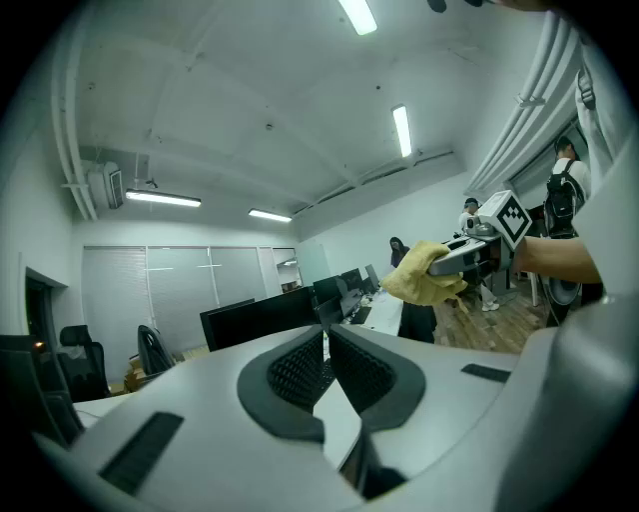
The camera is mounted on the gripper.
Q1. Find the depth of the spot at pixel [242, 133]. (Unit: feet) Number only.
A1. 6.1

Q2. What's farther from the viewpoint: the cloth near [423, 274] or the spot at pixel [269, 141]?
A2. spot at pixel [269, 141]

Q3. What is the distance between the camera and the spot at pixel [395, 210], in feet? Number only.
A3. 11.7

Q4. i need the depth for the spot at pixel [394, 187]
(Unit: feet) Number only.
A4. 11.7

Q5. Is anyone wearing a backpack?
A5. Yes, a person on the right is wearing a black backpack.

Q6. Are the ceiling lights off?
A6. No, the ceiling lights are on.

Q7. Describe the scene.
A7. This is a wide-angle view of an office with white walls, desks, monitors and black chairs. On the right, an arm extends a gripper-like device with a black-and-white marker, holding a yellow cloth. A few people stand in the background, and dark gripper jaws are at the bottom center.

